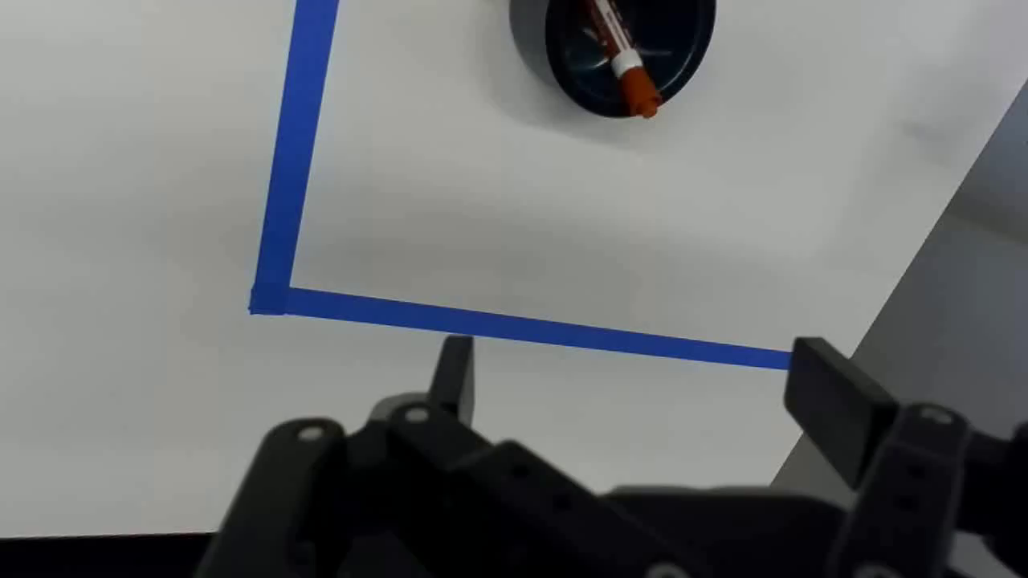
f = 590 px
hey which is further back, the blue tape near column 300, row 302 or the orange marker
The blue tape.
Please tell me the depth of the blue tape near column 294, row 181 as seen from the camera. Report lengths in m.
0.408 m.
